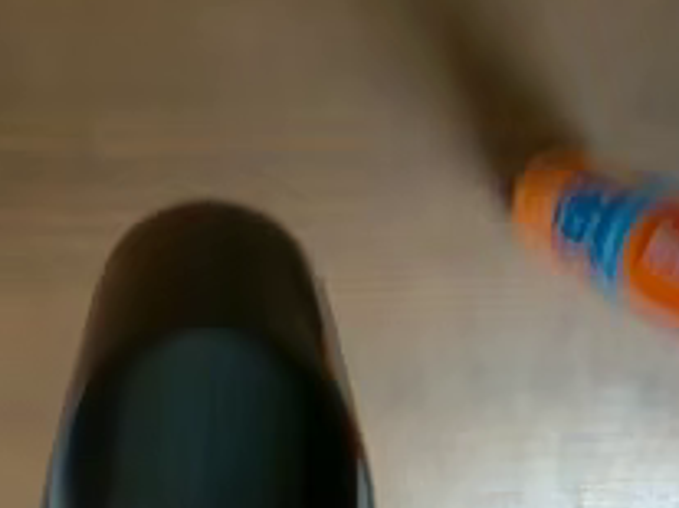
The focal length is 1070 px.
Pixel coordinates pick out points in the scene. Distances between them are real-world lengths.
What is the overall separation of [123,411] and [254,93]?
19.8 cm

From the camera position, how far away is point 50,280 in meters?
0.288

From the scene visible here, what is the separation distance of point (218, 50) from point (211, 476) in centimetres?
20.7

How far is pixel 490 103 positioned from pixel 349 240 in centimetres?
5.3

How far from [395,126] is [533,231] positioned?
4.6 cm

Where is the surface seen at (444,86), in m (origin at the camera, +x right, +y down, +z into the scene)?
(0.026, -0.045, 0.296)

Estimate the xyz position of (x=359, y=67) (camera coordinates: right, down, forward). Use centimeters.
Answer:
(0.4, -5.0, 29.1)

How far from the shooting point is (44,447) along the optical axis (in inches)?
11.76

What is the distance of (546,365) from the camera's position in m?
0.319

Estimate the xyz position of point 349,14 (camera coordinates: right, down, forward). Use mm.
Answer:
(1, -63, 287)

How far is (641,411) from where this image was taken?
328mm

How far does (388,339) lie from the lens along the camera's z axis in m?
0.309

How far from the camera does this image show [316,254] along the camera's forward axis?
300mm

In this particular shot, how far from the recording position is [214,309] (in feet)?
0.360

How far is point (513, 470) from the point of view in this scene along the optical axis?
0.325m

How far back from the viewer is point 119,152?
284mm
